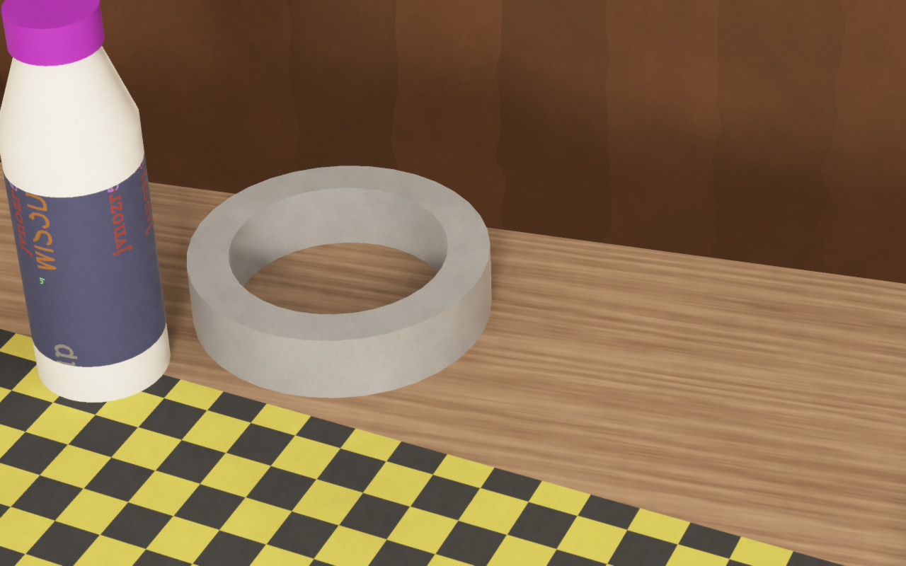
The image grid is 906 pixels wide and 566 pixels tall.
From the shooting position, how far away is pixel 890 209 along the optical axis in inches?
42.15

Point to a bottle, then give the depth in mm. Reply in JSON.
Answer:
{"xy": [80, 206], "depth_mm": 721}

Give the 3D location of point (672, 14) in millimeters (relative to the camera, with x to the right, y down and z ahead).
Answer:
(100, -122, 1042)

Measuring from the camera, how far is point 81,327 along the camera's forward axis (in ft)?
2.46

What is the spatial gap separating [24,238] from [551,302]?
18.7 cm

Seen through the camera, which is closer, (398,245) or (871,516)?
(871,516)

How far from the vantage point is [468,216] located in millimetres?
808

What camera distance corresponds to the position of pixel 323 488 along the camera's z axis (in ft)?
2.39

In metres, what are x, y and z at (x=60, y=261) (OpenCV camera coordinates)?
(-0.125, -0.007, 0.733)

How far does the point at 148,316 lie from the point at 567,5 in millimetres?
360

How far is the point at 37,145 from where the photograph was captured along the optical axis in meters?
0.71

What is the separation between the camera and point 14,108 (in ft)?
2.33

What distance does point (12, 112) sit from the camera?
713 mm

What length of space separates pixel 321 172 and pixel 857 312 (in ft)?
0.65

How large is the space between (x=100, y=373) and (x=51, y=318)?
2.6cm

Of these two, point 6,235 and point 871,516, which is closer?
point 871,516

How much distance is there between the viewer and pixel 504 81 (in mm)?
1088
